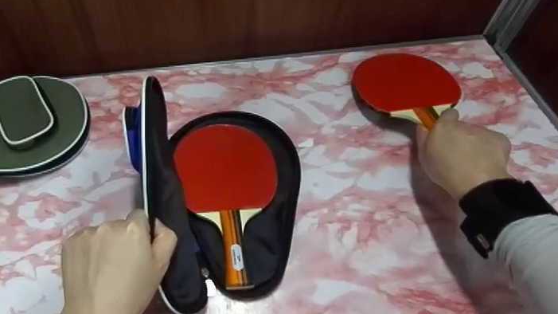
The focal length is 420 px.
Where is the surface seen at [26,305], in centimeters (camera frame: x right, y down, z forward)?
(-30.6, 18.3, 47.3)

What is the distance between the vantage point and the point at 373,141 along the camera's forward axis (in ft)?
2.230

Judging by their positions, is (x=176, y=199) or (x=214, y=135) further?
(x=214, y=135)

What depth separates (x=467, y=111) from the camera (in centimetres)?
73.3

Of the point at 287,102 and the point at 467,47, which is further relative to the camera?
the point at 467,47

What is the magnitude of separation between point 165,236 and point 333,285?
22.6 centimetres

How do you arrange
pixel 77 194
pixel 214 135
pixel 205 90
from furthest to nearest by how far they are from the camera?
pixel 205 90
pixel 214 135
pixel 77 194

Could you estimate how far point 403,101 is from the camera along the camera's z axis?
2.227 ft

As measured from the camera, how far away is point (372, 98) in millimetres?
686

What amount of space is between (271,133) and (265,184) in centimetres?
9.6

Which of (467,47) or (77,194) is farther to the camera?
(467,47)

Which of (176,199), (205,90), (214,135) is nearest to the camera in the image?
(176,199)

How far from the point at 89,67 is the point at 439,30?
0.660 m

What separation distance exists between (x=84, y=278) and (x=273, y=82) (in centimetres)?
47.4

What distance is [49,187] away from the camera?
56.7 cm

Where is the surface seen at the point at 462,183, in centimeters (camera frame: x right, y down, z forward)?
(19.8, 2.8, 51.6)

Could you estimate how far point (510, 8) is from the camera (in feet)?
2.727

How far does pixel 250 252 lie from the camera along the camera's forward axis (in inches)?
21.44

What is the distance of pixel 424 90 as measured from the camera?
69.4 cm

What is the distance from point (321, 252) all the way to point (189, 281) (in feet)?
0.583

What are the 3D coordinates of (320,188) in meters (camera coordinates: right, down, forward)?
(0.056, 0.044, 0.619)

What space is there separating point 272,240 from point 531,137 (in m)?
0.435

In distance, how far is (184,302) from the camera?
46.0cm
